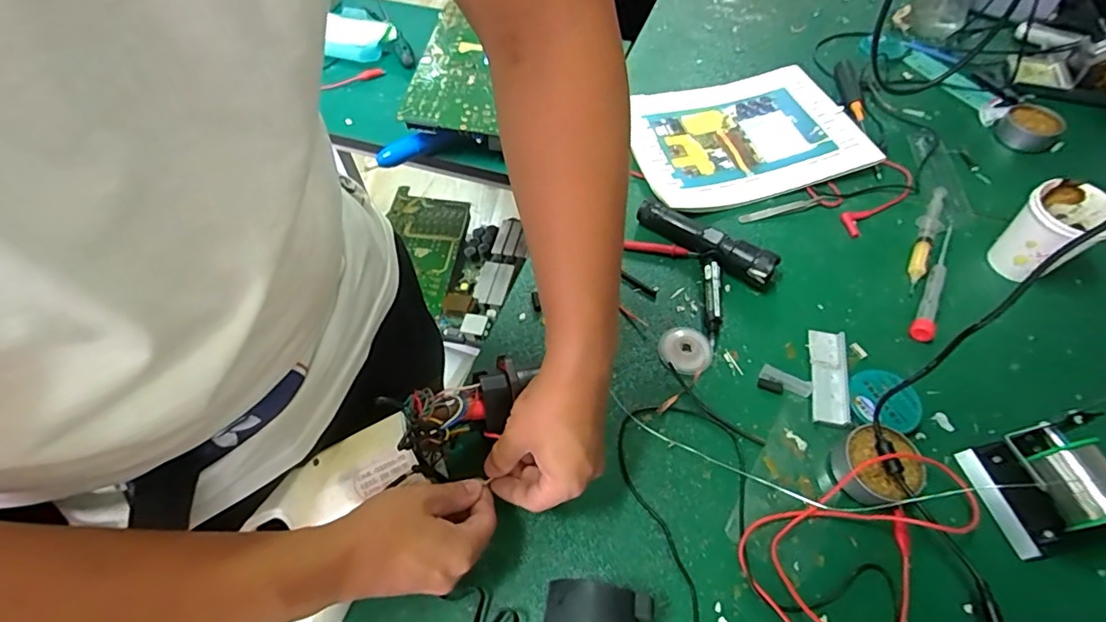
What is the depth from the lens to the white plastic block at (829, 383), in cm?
50.4
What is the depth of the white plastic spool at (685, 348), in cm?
53.7
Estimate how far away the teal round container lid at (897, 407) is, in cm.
47.9
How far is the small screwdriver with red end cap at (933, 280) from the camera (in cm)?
55.7
